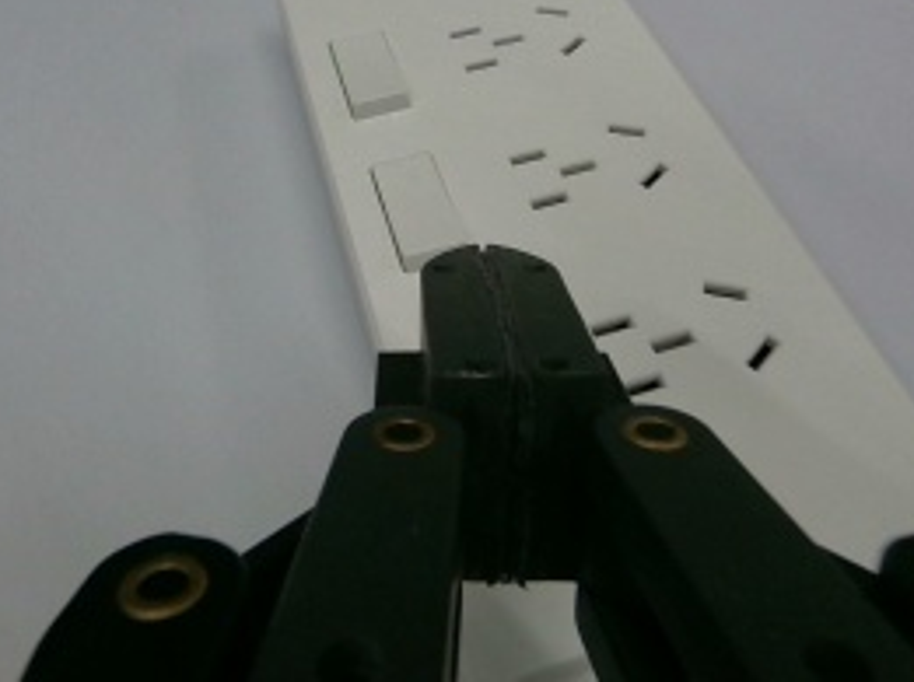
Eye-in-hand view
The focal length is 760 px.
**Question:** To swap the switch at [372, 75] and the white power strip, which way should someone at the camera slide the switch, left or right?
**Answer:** right

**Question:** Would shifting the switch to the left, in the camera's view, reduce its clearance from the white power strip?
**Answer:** no

